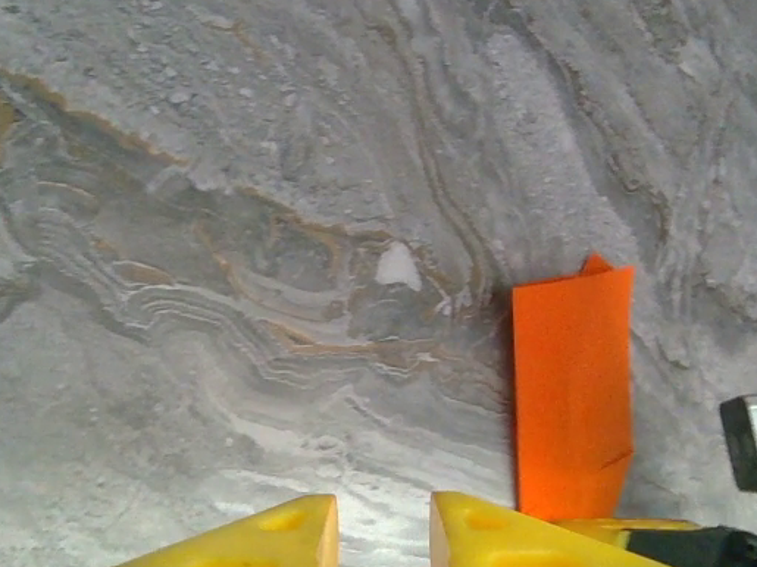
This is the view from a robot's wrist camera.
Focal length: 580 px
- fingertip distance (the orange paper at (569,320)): 208mm
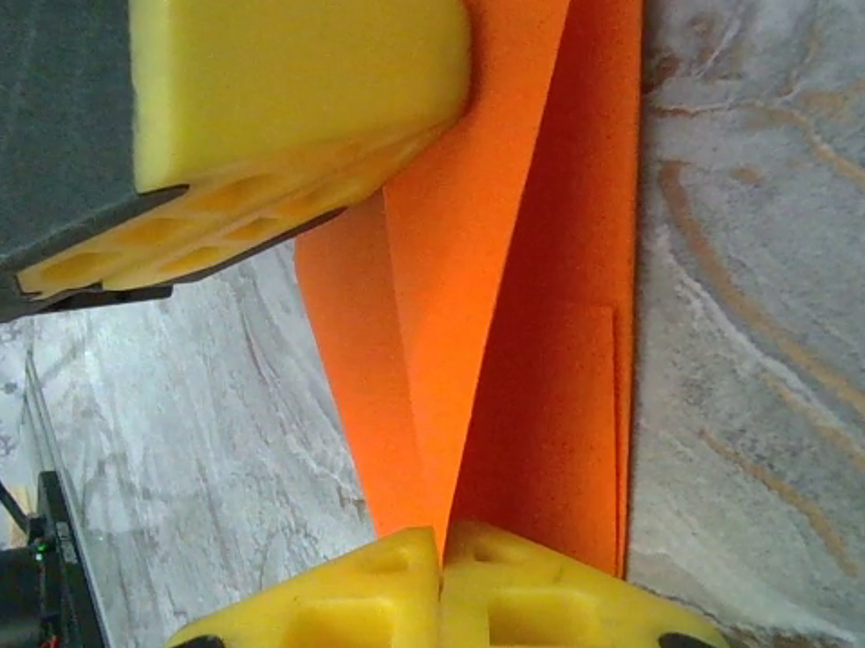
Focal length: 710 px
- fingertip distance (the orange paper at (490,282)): 37mm
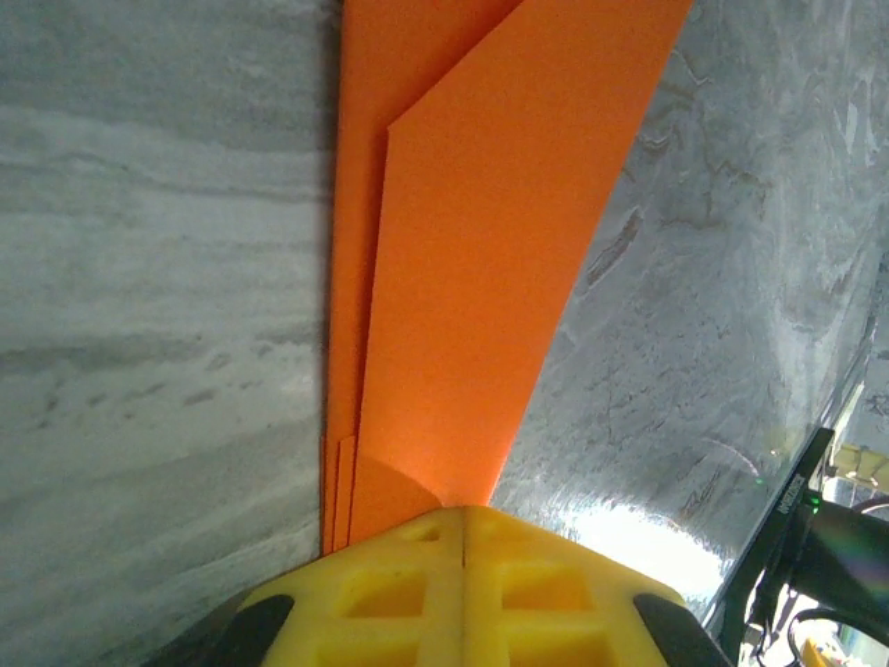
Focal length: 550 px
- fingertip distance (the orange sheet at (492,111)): 68mm
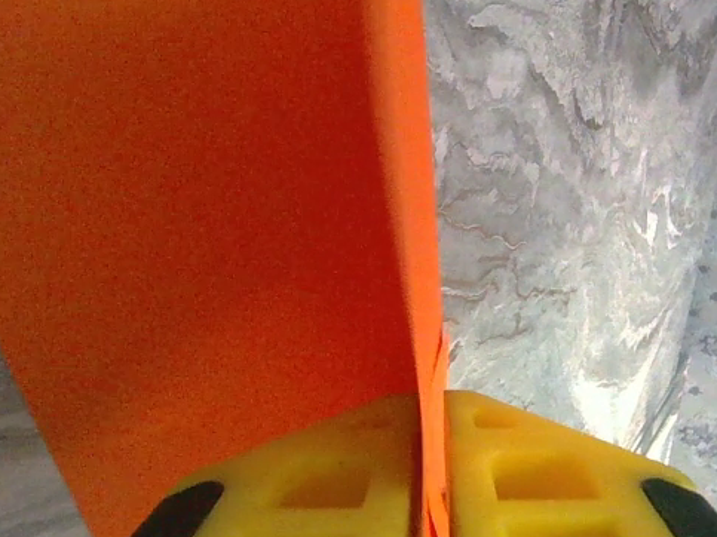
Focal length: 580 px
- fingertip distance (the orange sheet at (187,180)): 53mm
